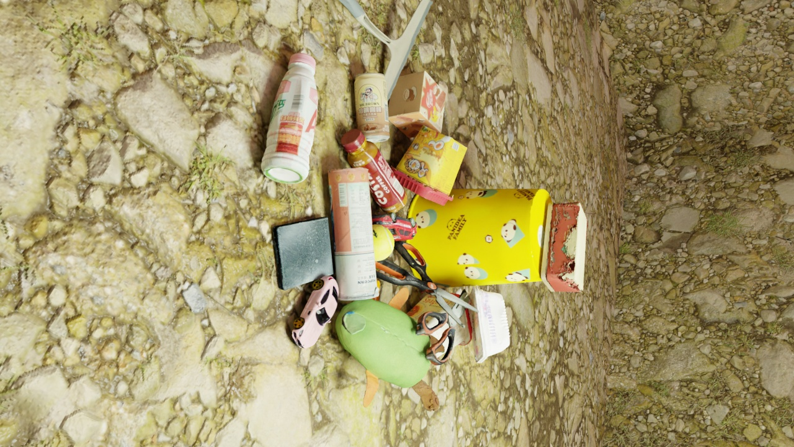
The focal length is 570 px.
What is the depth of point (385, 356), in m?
0.931
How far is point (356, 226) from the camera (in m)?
0.910
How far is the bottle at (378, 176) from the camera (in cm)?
102.1
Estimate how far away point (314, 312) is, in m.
0.866
